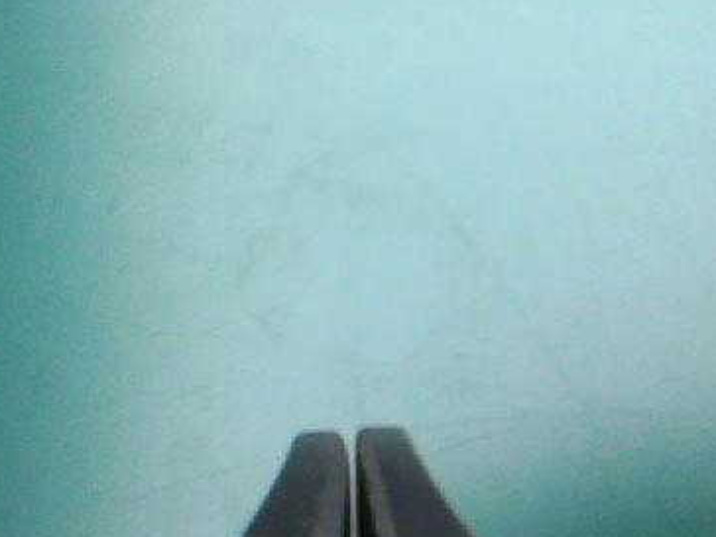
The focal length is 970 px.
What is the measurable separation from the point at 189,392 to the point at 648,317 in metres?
0.188

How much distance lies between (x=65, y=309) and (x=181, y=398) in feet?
0.167

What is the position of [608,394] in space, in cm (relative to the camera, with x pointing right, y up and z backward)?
(9.6, -4.8, -37.9)

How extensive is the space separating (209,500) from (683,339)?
0.202m

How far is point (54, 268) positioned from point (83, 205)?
0.028m

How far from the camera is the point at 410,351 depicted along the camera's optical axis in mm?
365

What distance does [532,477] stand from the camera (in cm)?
35.5

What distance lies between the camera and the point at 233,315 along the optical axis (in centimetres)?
35.2

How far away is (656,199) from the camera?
42.5 cm

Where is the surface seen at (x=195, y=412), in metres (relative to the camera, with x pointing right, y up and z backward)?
(-0.056, -0.049, -0.333)

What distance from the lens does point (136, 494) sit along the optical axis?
1.037ft

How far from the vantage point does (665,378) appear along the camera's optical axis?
38.8cm

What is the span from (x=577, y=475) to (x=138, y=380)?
6.37 inches

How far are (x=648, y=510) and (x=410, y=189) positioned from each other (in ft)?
0.496

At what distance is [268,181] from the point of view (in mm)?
380

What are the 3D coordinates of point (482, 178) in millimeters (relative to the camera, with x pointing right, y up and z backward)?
(52, 38, -407)

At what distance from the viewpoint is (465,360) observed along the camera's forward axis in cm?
36.9

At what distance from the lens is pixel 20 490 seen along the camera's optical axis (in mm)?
308
